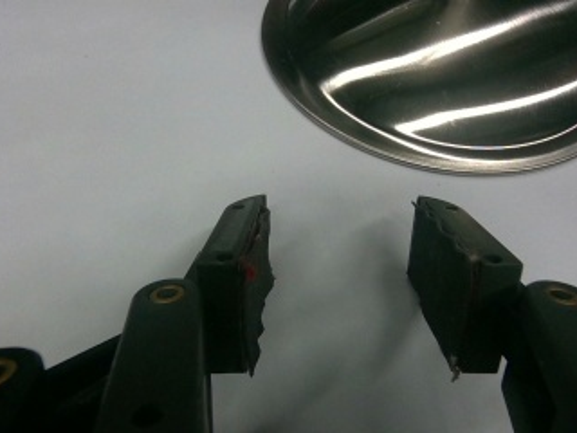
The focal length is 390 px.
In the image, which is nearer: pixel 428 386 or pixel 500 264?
pixel 500 264

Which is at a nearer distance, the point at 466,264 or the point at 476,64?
the point at 466,264

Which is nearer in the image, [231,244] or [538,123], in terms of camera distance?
[231,244]

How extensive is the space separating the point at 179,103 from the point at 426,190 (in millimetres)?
92

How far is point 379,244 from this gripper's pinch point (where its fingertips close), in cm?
1.4

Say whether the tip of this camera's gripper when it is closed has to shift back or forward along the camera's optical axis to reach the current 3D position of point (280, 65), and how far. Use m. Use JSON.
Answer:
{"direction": "forward", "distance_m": 0.037}

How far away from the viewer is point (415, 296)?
0.105 meters

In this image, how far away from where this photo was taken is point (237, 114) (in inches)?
5.51

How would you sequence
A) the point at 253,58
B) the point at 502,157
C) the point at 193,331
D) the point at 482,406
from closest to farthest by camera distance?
the point at 193,331 → the point at 482,406 → the point at 502,157 → the point at 253,58

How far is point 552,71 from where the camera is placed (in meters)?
0.141

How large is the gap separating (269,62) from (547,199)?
10.8 cm

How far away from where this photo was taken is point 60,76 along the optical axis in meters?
0.152

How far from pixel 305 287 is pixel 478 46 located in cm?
11.5

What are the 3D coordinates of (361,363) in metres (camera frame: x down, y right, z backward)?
(0.037, 0.018, -0.097)

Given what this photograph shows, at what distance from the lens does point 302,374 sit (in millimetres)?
96

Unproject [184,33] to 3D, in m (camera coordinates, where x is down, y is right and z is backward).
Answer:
(-0.076, -0.043, -0.164)

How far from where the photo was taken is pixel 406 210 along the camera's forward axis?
11.9cm

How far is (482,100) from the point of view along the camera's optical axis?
5.35 inches

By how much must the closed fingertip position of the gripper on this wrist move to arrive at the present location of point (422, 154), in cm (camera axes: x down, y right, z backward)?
(-2.3, 3.0, -1.6)

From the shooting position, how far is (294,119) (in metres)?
0.138

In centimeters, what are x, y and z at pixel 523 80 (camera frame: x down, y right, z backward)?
(-5.0, 8.7, -14.0)

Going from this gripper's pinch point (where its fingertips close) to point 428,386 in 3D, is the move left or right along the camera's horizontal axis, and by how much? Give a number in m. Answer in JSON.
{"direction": "right", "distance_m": 0.020}

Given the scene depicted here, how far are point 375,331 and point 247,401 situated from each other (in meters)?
0.036

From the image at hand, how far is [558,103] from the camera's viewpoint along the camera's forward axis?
0.443 feet

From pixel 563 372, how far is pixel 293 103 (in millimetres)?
118

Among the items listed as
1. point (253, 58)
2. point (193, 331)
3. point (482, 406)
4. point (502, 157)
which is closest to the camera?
point (193, 331)
